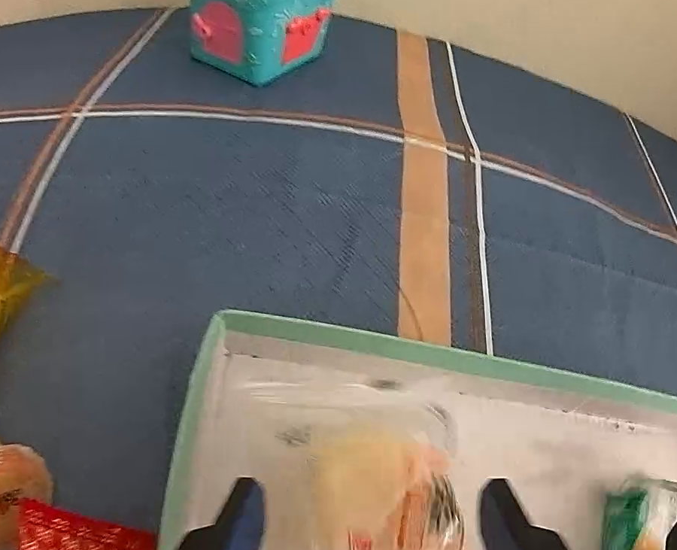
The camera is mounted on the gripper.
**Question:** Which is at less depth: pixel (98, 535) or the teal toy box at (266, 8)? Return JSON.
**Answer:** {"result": "pixel (98, 535)"}

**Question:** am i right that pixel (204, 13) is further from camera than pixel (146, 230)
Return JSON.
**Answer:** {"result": true}

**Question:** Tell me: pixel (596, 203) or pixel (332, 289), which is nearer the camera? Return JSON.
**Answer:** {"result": "pixel (332, 289)"}

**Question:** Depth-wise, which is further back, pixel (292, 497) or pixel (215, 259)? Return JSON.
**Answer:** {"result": "pixel (215, 259)"}

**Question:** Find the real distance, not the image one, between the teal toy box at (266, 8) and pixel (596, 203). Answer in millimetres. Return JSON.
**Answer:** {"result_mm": 263}

